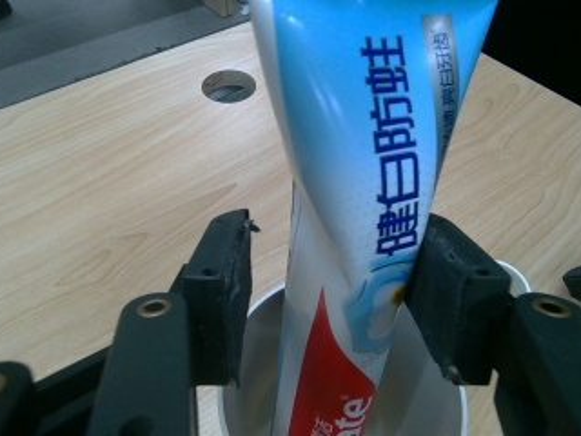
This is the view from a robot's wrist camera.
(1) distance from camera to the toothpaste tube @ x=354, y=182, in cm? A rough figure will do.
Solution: Estimated at 8 centimeters.
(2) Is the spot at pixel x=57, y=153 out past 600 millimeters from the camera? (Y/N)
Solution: N
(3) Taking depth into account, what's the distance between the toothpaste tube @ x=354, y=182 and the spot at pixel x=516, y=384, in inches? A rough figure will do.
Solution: Close to 2 inches.
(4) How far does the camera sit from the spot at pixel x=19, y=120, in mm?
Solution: About 321 millimeters from the camera.
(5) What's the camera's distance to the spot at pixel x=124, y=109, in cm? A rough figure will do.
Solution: Somewhere near 34 centimeters.
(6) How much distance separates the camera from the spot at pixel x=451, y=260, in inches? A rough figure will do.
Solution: That's 3 inches.
